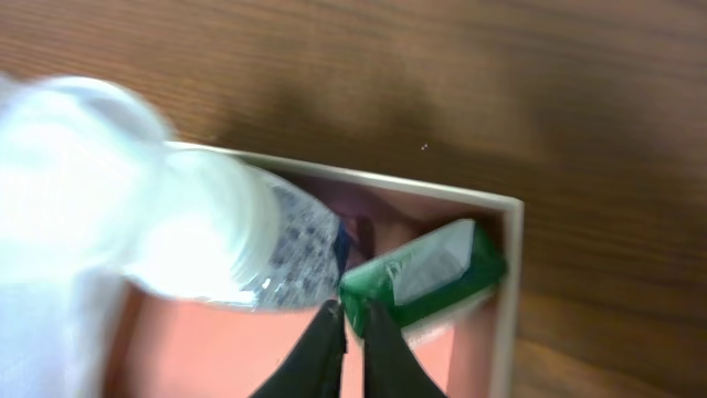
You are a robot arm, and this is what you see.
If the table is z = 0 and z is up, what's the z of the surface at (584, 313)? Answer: 0.0 cm
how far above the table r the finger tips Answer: 11.6 cm
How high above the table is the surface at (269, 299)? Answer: 10.4 cm
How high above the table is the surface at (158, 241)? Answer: 13.2 cm
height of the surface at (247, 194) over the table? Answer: 12.3 cm
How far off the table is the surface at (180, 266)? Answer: 12.8 cm
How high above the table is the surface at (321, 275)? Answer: 9.9 cm
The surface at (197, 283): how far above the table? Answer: 12.2 cm
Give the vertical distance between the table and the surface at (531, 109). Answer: 0.0 cm
